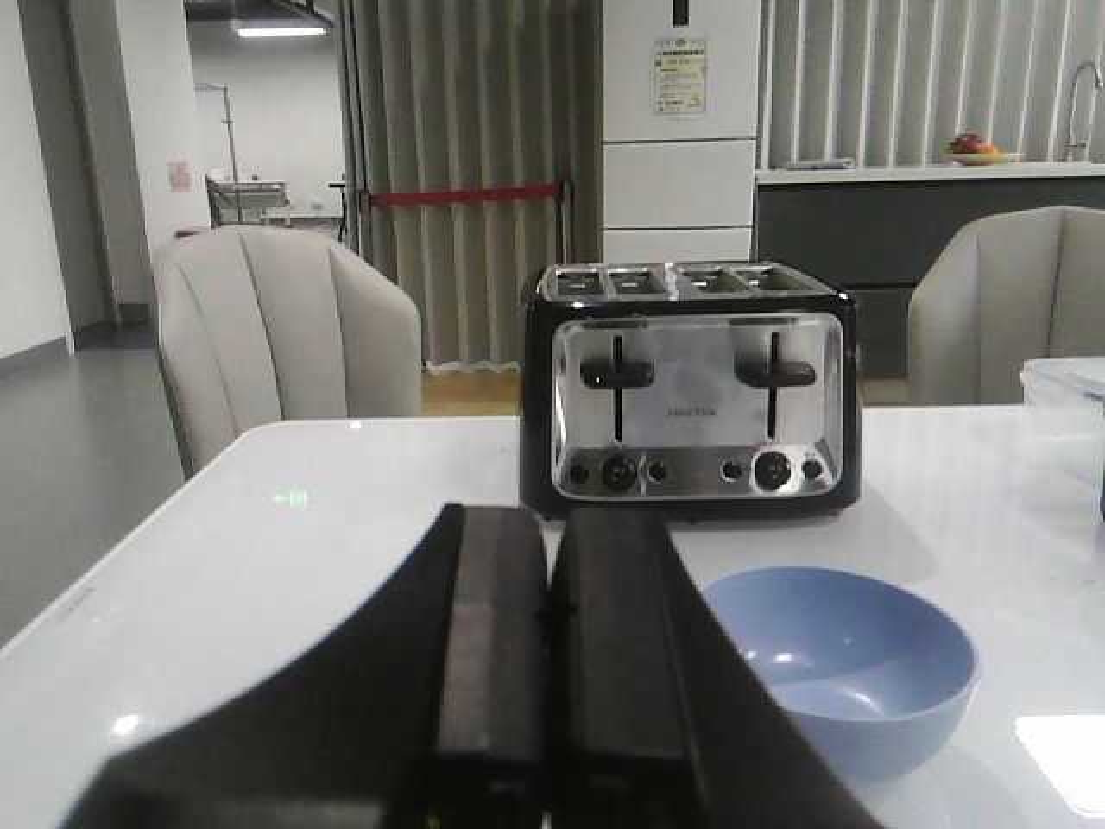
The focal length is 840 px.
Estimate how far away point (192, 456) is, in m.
1.364
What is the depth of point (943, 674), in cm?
40.4
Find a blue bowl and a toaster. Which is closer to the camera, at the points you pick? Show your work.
Blue bowl: pixel (869, 669), depth ≈ 44.8 cm
Toaster: pixel (693, 387), depth ≈ 63.6 cm
Comparison: 44.8 < 63.6
Answer: blue bowl
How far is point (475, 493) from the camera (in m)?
0.737
